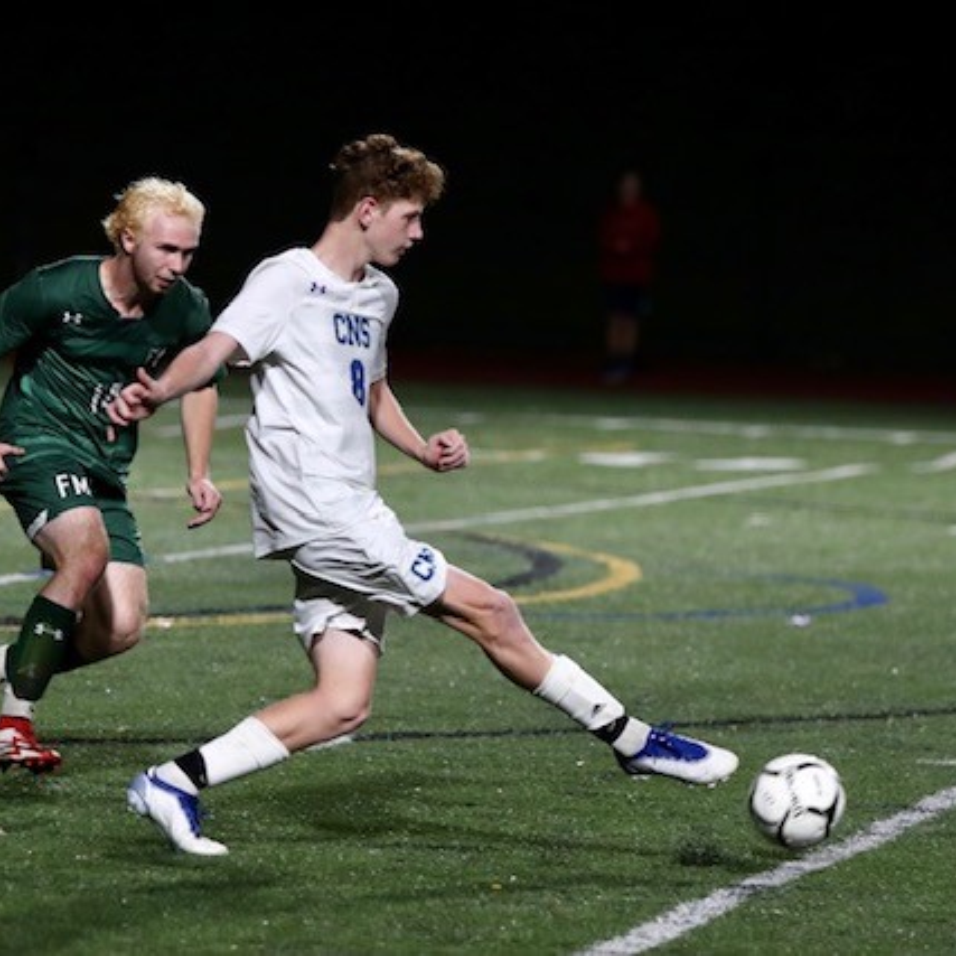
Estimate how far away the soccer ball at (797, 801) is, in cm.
1504.7
